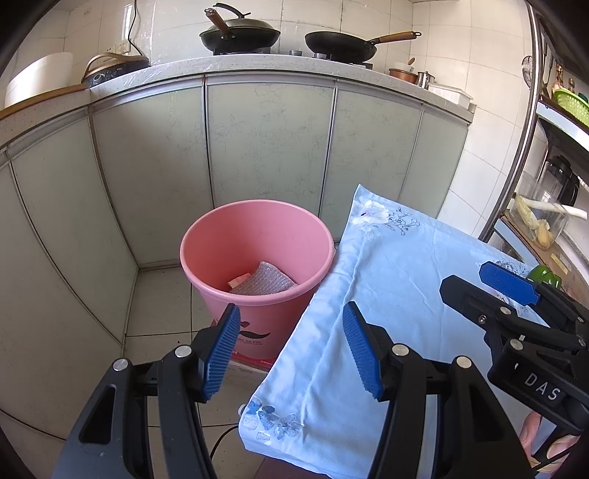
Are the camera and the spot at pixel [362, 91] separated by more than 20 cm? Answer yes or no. yes
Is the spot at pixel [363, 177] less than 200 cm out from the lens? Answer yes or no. yes
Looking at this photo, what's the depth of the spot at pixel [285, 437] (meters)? It's 0.136 m away.
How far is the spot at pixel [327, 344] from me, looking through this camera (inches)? Looks like 8.3 in.
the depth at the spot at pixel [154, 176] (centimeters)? About 59.5 cm from the camera.
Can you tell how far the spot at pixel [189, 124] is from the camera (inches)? Roughly 20.9 in.
